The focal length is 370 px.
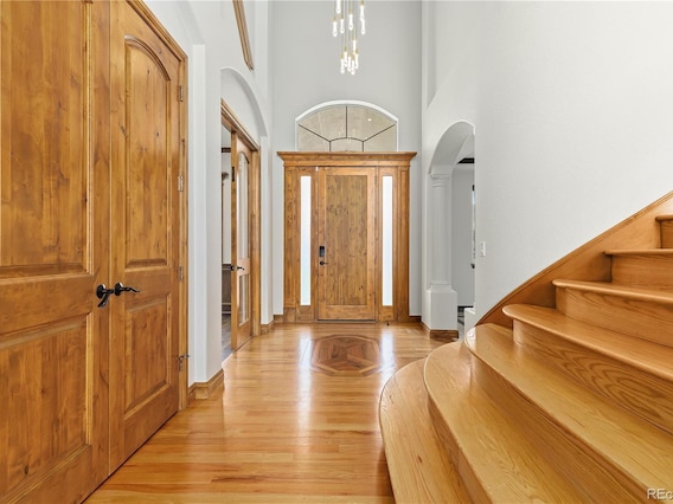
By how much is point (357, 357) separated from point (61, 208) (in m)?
2.95

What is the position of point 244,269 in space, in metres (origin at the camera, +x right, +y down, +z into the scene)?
(-1.13, 0.21, 4.60)

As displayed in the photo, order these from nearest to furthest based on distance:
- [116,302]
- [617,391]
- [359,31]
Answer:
1. [617,391]
2. [116,302]
3. [359,31]

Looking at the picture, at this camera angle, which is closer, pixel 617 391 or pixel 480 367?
pixel 617 391

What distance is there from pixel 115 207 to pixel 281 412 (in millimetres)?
1633

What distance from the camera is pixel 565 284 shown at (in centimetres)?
200

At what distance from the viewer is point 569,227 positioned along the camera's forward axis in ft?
7.82

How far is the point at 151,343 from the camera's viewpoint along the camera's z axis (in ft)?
7.16

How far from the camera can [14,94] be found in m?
1.30

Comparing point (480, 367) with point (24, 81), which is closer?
point (24, 81)

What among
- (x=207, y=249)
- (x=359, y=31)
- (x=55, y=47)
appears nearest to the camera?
(x=55, y=47)

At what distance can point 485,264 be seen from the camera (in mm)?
3199

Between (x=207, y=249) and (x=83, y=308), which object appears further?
(x=207, y=249)

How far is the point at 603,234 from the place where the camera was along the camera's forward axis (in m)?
2.17

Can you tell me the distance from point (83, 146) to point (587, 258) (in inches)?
107

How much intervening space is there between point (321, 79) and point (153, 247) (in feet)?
14.8

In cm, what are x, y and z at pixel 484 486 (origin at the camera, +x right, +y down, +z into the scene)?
(46, 73, 114)

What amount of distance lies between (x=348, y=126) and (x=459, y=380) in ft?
15.5

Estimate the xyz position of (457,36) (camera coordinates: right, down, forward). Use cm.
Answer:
(133, -235, 399)

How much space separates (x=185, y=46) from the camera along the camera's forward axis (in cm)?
261

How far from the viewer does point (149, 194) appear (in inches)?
85.4

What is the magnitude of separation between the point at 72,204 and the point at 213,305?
146 centimetres

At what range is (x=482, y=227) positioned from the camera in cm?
327
